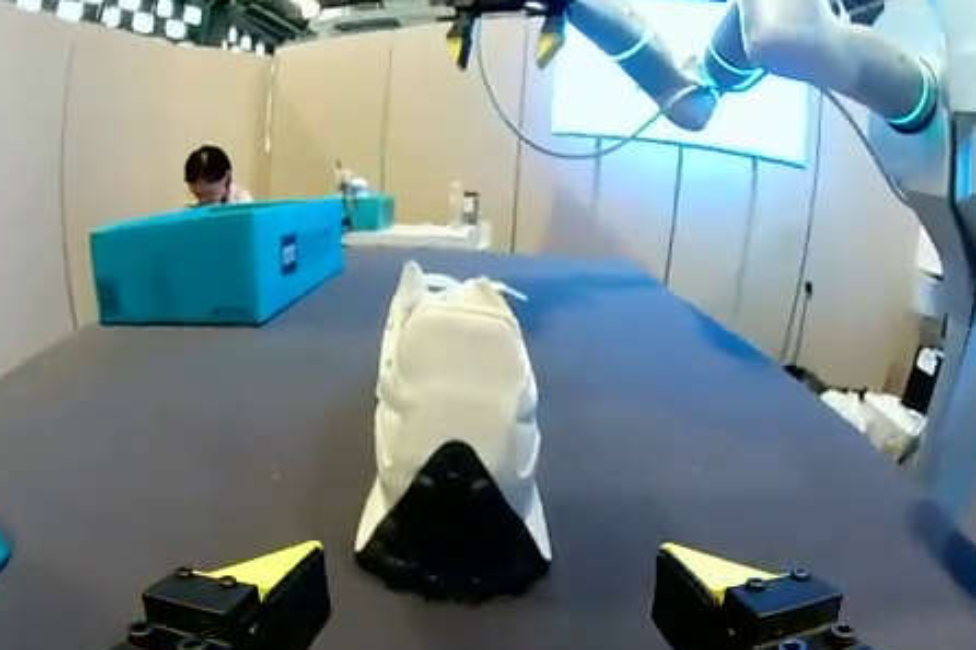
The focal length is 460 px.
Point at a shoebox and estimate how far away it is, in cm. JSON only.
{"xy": [224, 265], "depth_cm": 48.0}
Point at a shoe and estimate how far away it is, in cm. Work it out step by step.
Location: (451, 528)
Edge pixels: (375, 424), (540, 446)
Span in the image = sqrt((540 - 375)**2 + (446 - 424)**2) = 166 px
Physical span ~ 6.7 cm
Depth = focal length * physical span / span in the image = 460 * 6.7 / 166 = 18.6 cm
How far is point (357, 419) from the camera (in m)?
0.331
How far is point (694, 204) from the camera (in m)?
2.048
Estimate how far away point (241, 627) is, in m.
0.062
